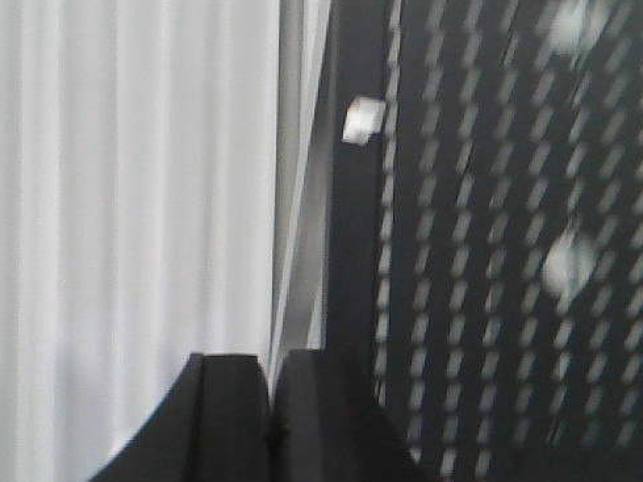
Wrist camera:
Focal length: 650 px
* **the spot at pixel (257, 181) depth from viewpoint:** 90.8 centimeters.
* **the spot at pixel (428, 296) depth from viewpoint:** 29.2 centimeters.
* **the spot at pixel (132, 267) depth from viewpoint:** 100.6 centimeters.
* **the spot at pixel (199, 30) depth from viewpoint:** 90.0 centimeters.
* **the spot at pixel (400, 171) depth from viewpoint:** 28.5 centimeters.
